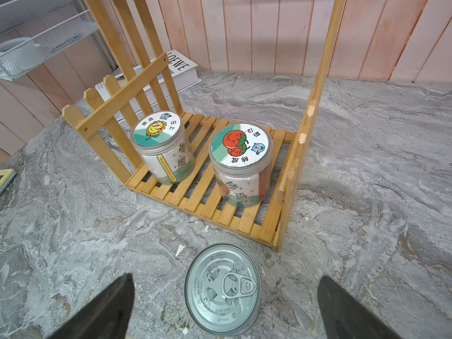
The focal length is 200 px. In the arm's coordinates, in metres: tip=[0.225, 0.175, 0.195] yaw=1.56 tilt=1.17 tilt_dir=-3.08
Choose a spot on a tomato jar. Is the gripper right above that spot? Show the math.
Tomato jar: pixel (241, 146)
Spot straight below the gripper: (246, 315)
Offset right in the picture ≈ 0.006 m (as if seen from straight overhead; perspective puts the point's pixel left of the landing spot)
Offset up in the picture ≈ 0.169 m
Picture right, in the arm's axes = (cos(yaw), sin(yaw)) = (cos(1.56), sin(1.56)) = (0.011, 1.000)
Picture up, in the arm's axes = (-sin(yaw), cos(yaw)) = (-1.000, 0.011)
Move = offset right × picture right + offset up × picture up = 0.006 × (0.011, 1.000) + 0.169 × (-1.000, 0.011) = (-0.169, 0.008) m
Goal = tip + move = (0.225, 0.175) + (-0.169, 0.008) = (0.056, 0.183) m
Length of the move = √((-0.169)² + 0.008²) = 0.169 m
Lined up (within 0.02 m)? 0.169 ≥ 0.02, so no
